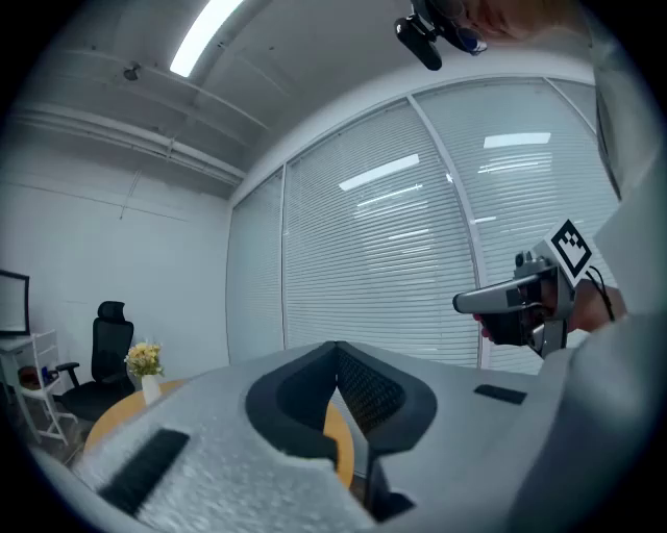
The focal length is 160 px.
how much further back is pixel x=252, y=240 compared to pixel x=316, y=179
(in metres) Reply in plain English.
With pixel x=316, y=179 set to zero depth, pixel x=252, y=240 sits at 0.354 m.
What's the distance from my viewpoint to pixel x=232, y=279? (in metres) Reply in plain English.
The scene depth at pixel x=232, y=279 is 1.580 m.
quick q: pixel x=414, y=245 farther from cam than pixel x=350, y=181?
no
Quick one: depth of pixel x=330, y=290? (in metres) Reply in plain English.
The picture puts pixel x=330, y=290 at a depth of 0.865 m.
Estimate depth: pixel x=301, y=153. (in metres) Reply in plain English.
From the lens, pixel x=301, y=153 is about 1.173 m away.
